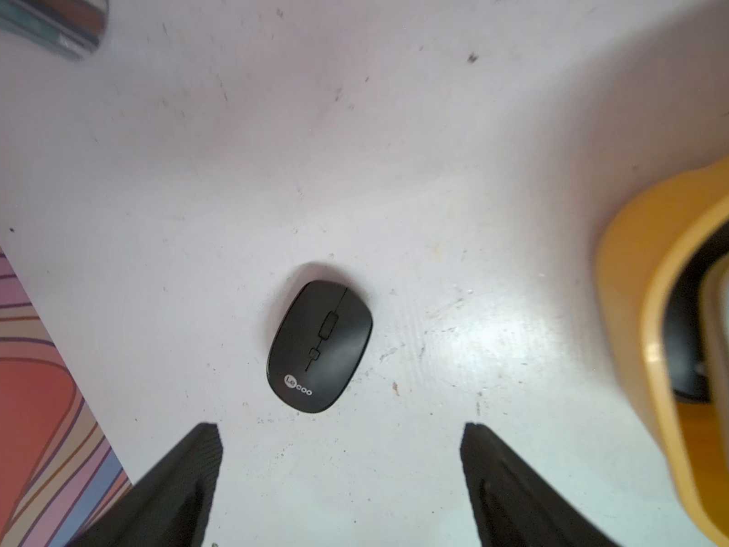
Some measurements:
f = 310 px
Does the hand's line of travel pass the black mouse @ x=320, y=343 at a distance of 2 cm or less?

Nope

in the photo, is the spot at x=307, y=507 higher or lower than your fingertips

In the photo, the spot at x=307, y=507 appears lower than the fingertips.

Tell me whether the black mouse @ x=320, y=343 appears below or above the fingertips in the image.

In the image, the black mouse @ x=320, y=343 is above the fingertips.

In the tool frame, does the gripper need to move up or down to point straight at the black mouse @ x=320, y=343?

It's down.

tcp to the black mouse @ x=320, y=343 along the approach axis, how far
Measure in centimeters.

9.2 cm from the fingertips.

